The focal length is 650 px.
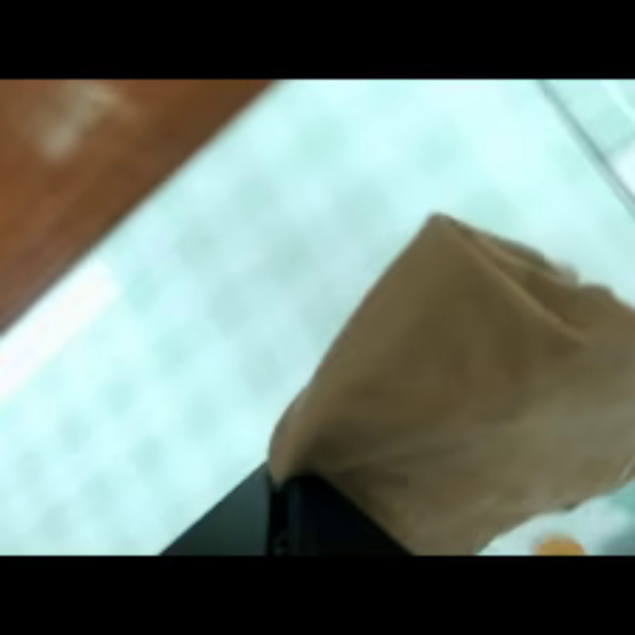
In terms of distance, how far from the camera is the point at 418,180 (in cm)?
57.0

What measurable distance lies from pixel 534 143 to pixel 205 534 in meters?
0.48

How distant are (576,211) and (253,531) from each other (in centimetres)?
47.2

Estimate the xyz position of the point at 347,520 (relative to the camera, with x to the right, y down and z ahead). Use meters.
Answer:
(0.016, 0.038, 0.148)

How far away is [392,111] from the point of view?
0.56 meters

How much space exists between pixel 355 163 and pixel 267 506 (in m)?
0.47

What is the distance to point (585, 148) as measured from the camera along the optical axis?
0.50m

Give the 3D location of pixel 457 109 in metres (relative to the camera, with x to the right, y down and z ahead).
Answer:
(0.151, -0.202, 0.540)

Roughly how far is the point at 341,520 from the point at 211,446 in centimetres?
48.2

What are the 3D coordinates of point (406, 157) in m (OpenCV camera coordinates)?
(0.112, -0.168, 0.557)

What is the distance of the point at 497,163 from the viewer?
1.783 ft

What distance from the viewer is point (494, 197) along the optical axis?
544 mm

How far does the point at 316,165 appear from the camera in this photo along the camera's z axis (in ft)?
1.94

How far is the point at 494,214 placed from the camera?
54.2 centimetres

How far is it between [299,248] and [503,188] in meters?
0.18

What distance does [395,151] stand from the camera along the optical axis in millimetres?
560

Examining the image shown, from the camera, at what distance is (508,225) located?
0.54 metres

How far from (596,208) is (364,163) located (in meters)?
0.19
